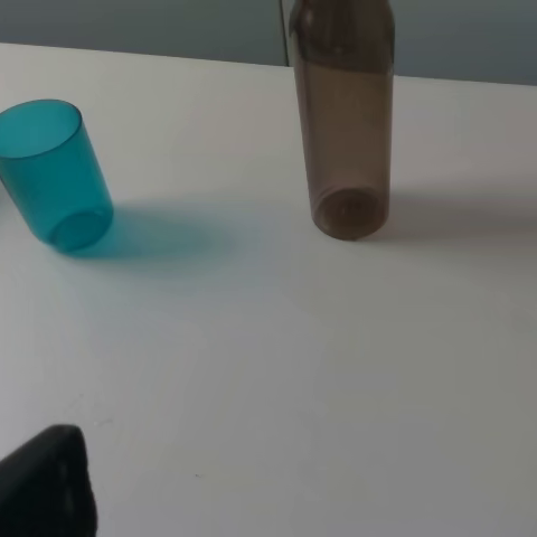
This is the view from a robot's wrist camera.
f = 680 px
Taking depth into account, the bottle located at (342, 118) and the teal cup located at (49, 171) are 20.1 centimetres apart.
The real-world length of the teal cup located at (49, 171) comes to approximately 11.2 centimetres.
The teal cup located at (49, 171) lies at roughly 46.2 centimetres from the camera.
